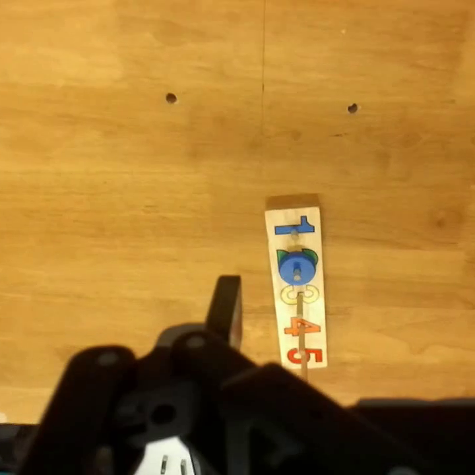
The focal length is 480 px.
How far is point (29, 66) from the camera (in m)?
0.418
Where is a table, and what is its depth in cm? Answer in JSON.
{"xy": [61, 197], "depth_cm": 47.9}
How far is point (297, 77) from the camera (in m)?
0.418
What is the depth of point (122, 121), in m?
0.441
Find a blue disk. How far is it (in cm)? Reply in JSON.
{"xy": [297, 268], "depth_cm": 49.4}
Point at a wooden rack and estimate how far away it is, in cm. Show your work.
Position in the image: (289, 311)
Opposite edges: (273, 289), (324, 286)
Size in the image = sqrt((324 - 273)^2 + (289 - 286)^2) = 51 px
True size ≈ 5.4 cm
Depth = focal length * true size / size in the image = 480 * 5.4 / 51 = 50.8 cm
